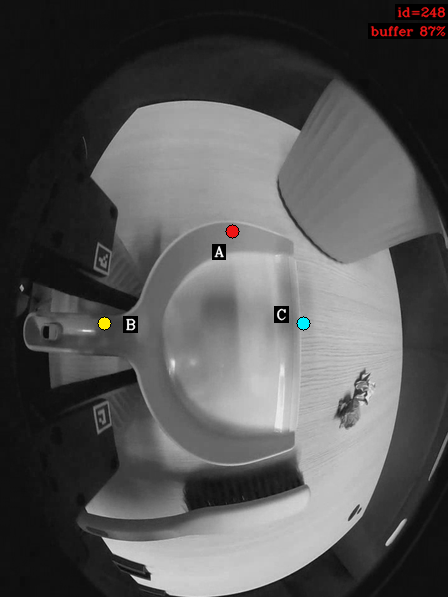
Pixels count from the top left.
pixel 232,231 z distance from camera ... 15.4 cm.
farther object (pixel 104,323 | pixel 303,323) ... Pixel 303,323.
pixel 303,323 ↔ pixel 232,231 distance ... 12.6 cm.
